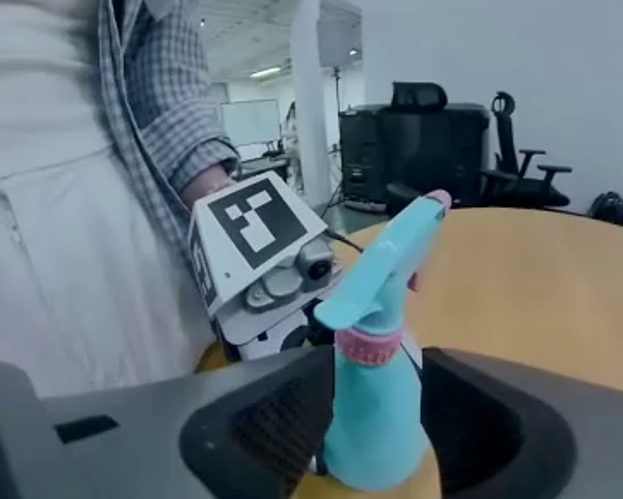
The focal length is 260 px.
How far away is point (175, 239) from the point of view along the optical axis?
22.0 centimetres

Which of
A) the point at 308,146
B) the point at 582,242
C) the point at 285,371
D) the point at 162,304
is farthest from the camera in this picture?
the point at 308,146

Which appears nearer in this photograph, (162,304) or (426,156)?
(162,304)

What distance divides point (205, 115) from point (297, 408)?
0.268 meters

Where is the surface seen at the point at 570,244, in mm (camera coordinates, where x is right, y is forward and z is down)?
(515, 362, 2)

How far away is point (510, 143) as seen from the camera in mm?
1423

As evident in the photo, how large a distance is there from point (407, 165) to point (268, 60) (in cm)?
338.9

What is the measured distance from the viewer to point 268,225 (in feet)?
0.542

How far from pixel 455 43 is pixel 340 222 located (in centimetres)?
210.6

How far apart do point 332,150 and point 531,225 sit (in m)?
2.791

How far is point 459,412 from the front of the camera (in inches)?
2.78

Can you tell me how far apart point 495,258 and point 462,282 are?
0.105 m

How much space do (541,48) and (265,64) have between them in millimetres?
3762

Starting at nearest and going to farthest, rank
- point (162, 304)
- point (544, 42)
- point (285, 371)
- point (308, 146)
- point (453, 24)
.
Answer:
point (285, 371) < point (162, 304) < point (544, 42) < point (453, 24) < point (308, 146)

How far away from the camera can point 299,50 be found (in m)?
2.417

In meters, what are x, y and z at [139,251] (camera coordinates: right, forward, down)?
(-0.135, 0.194, 0.003)

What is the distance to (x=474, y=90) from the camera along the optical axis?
182.3 cm

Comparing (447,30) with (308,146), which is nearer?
(447,30)

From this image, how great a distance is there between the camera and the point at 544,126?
1.538m

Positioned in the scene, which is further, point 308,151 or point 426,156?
point 308,151

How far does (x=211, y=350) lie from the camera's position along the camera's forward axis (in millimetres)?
265

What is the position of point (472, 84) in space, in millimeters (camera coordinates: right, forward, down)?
(1444, 1812, -1543)

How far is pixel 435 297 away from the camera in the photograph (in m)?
0.322
